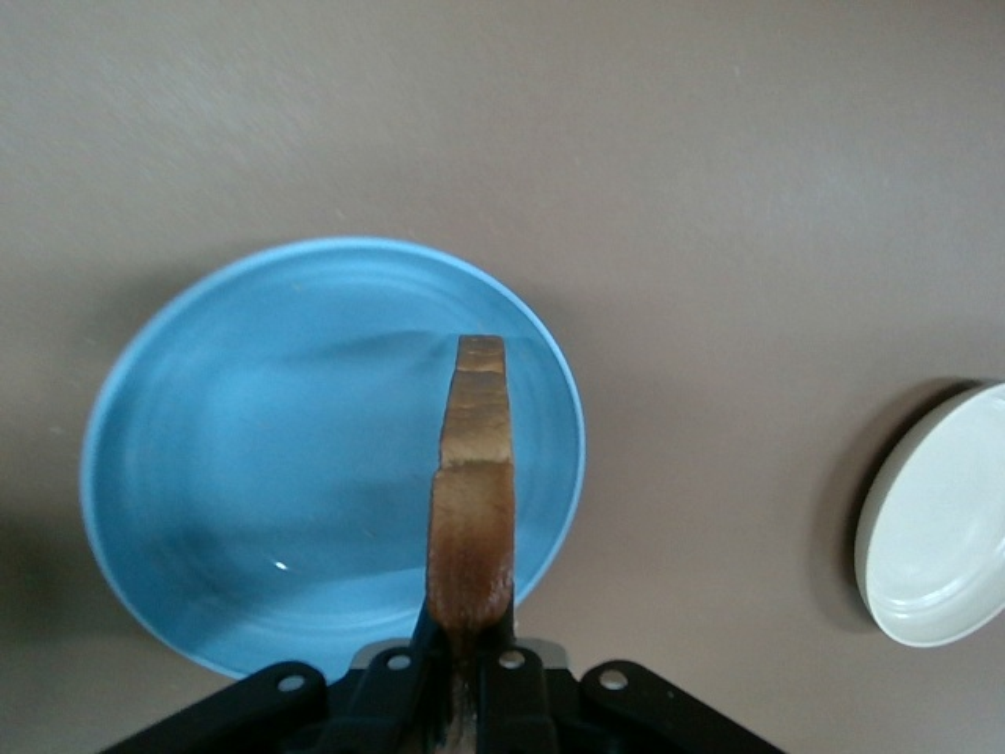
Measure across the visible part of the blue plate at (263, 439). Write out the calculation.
Actual size ≈ 19.8 cm
Opposite edges: (93, 550), (561, 355)
Size in pixels = √((561 − 93)² + (550 − 355)²) = 507 px
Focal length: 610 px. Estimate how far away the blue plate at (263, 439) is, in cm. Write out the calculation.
Distance = focal length × actual size ÷ size in pixels = 610 × 19.8 ÷ 507 = 23.8 cm
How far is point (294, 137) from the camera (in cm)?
23.5
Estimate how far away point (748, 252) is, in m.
0.322
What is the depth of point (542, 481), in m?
0.299
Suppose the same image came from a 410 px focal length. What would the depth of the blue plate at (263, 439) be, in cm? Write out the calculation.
Distance = focal length × actual size ÷ size in pixels = 410 × 19.8 ÷ 507 = 16.0 cm
